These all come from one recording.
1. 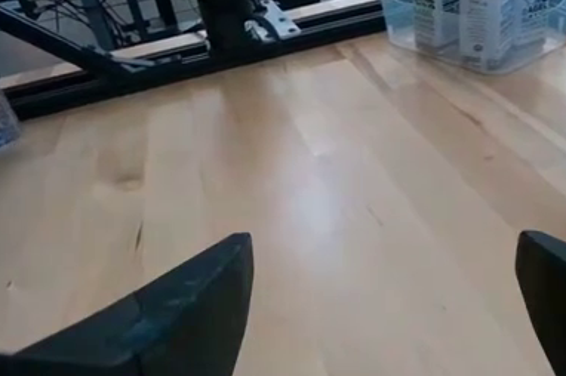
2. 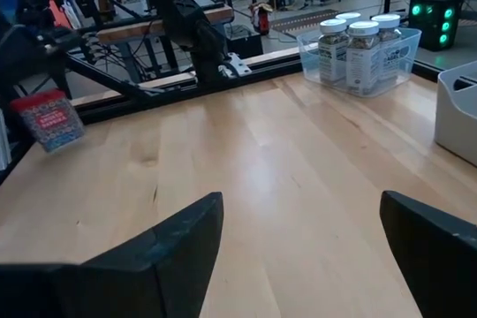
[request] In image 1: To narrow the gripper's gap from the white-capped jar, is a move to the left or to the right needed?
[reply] right
